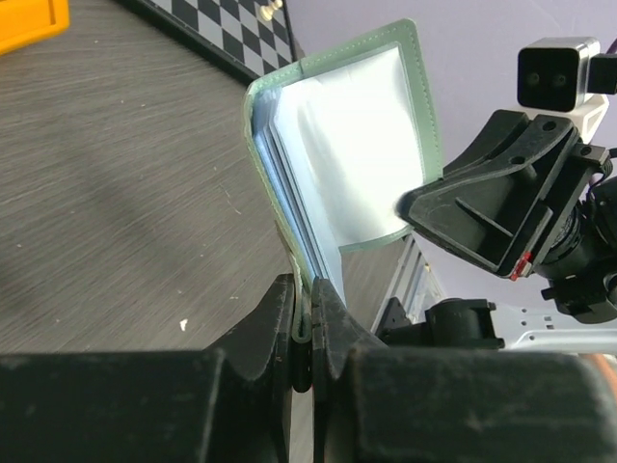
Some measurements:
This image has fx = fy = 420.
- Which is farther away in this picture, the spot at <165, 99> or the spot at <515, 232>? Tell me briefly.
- The spot at <165, 99>.
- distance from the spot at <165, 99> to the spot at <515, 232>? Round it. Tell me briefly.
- Just about 13 inches.
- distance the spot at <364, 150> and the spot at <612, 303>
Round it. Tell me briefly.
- The distance is about 11 inches.
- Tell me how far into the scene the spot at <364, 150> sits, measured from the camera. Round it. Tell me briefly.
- 8 inches or so.
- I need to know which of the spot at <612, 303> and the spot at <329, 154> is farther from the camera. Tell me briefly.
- the spot at <612, 303>
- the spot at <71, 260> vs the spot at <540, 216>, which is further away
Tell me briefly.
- It's the spot at <71, 260>.
